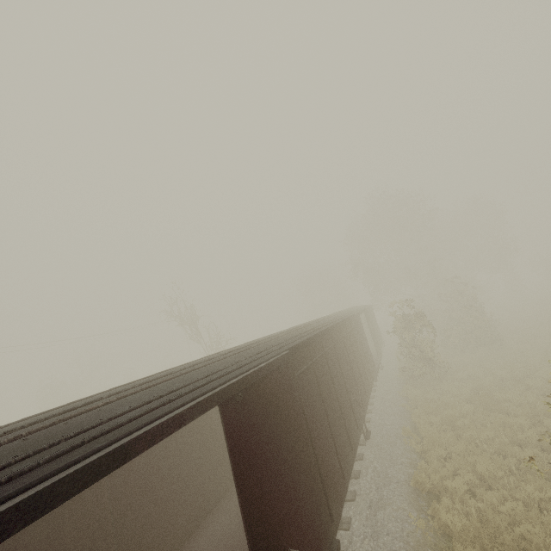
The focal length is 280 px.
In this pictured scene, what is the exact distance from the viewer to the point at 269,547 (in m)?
3.54

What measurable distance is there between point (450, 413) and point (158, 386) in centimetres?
1234

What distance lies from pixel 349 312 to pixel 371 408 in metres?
5.58

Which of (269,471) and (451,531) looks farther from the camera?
(451,531)

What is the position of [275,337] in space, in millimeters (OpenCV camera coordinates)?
(-13, 1842, 8242)

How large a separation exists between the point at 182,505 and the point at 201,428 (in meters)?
1.64

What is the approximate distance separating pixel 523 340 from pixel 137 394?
25049mm

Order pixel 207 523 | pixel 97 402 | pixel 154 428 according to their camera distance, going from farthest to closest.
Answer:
1. pixel 207 523
2. pixel 97 402
3. pixel 154 428

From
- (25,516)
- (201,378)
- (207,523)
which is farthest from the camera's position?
(207,523)

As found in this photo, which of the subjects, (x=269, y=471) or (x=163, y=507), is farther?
(x=163, y=507)

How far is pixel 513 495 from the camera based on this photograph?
722cm

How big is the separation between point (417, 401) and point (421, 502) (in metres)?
7.59

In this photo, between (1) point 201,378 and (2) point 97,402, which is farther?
(1) point 201,378

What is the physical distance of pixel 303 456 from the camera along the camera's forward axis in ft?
16.7

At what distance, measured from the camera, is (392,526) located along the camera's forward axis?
685 centimetres

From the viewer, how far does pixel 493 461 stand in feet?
29.3

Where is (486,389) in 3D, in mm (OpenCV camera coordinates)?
(10369, 5596, 13516)

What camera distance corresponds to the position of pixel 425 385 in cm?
1678

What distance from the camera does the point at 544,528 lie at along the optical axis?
19.6 ft
